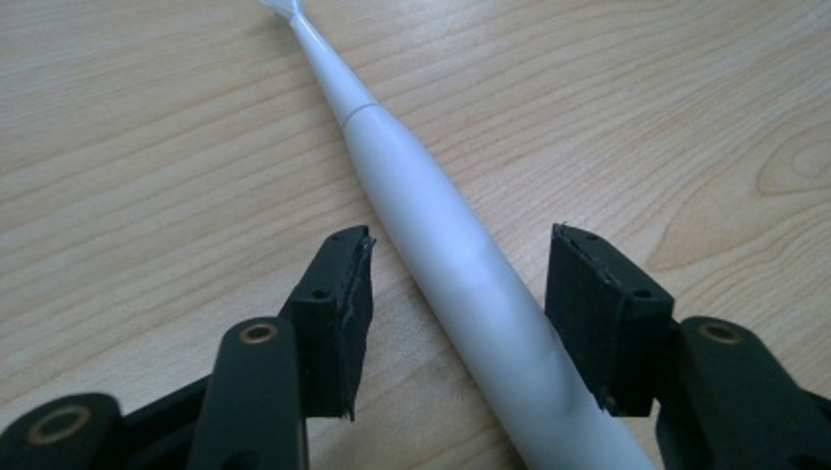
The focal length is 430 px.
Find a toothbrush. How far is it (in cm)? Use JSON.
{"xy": [567, 435], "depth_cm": 8.3}
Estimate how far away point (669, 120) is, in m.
0.163
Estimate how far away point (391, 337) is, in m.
0.124
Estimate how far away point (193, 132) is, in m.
0.150
